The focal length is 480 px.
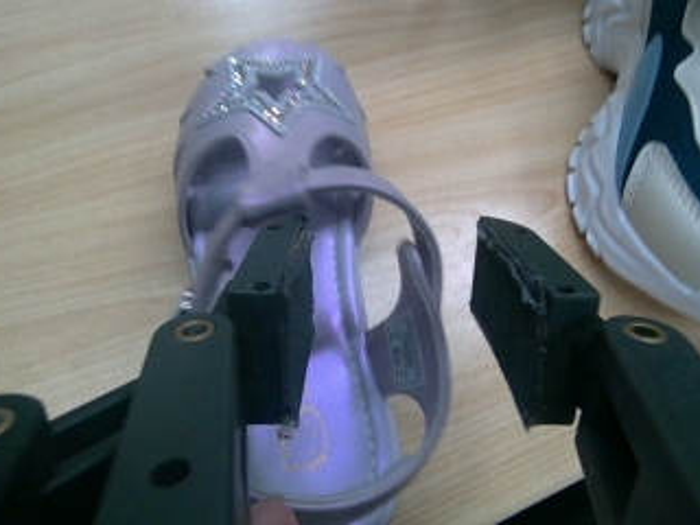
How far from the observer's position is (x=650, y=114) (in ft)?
0.564

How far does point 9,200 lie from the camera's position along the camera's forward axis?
177mm

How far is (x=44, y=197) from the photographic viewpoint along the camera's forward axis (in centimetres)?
17.8

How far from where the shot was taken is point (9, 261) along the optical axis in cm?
16.6

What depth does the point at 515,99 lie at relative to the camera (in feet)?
0.751

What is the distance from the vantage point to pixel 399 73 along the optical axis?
0.228m

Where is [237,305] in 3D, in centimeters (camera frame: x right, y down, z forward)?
(-1.8, 0.7, 7.8)

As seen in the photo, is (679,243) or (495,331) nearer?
(495,331)

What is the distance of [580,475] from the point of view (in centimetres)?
15.3

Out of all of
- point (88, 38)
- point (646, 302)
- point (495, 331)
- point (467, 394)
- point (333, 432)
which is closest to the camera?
point (495, 331)

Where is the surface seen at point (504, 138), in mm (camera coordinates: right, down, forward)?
(71, -57, 216)

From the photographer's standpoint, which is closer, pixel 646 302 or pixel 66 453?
pixel 66 453

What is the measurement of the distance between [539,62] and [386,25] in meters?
0.082

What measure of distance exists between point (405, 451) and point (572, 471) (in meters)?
0.056

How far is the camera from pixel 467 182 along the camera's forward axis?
0.664ft

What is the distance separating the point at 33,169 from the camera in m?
0.183

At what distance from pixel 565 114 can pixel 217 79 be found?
0.547ft

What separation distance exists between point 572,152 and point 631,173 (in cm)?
4.6

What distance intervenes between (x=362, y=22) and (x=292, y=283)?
0.203 meters

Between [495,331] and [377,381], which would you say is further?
[377,381]

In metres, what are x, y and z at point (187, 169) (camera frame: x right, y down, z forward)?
(-0.049, -0.028, 0.144)

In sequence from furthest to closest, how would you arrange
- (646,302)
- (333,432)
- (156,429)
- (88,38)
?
(88,38) > (646,302) > (333,432) > (156,429)

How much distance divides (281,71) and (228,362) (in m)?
0.112
